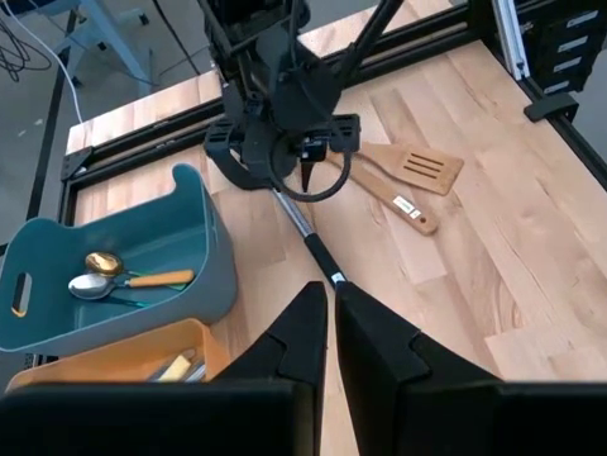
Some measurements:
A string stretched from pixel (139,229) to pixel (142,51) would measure 241 centimeters.
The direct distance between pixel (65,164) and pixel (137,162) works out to 15 centimeters.
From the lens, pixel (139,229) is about 58 centimeters away.
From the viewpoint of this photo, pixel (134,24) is 278 centimeters away.
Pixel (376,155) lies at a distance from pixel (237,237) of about 23 centimeters.
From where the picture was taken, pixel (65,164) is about 73 centimeters away.
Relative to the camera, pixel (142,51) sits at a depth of 256 centimeters.
